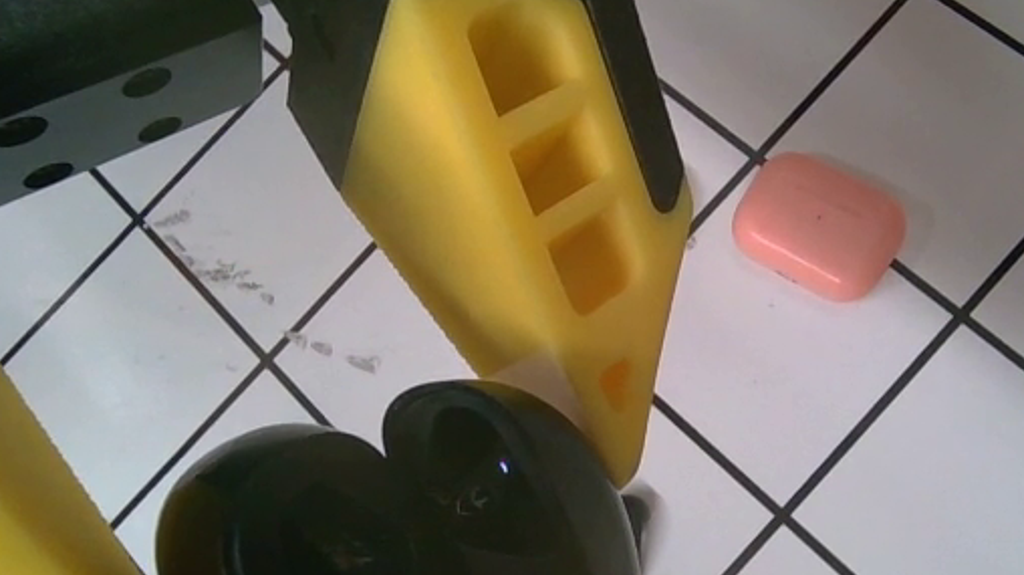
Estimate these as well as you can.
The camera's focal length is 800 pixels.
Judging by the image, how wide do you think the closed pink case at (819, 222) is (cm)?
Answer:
5.9
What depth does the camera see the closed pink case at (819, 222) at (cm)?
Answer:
29.2
